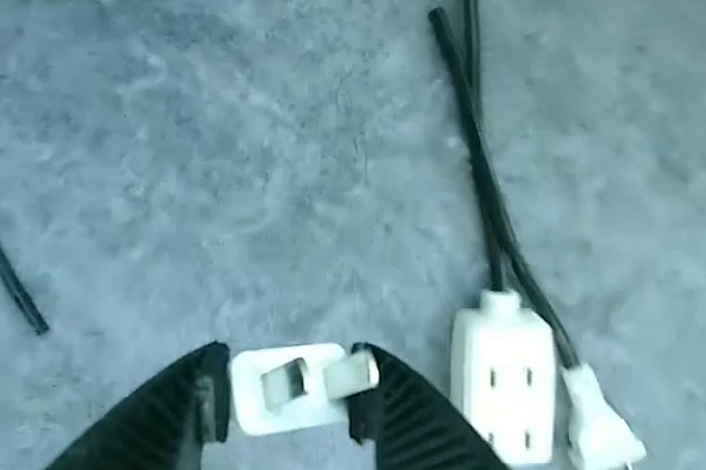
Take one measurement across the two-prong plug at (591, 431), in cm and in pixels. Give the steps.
True span ≈ 2.0 cm
Endpoints: (570, 446), (618, 413)
Span in the image = sqrt((618 - 570)^2 + (446 - 413)^2) = 58 px
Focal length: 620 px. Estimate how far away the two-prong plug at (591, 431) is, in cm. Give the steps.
Depth = focal length * true span / span in the image = 620 * 2.0 / 58 = 21.4 cm
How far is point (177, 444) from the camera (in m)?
0.096
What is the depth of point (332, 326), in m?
0.213
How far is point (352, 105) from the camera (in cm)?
19.4
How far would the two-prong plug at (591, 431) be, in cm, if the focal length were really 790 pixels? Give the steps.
Depth = focal length * true span / span in the image = 790 * 2.0 / 58 = 27.2 cm
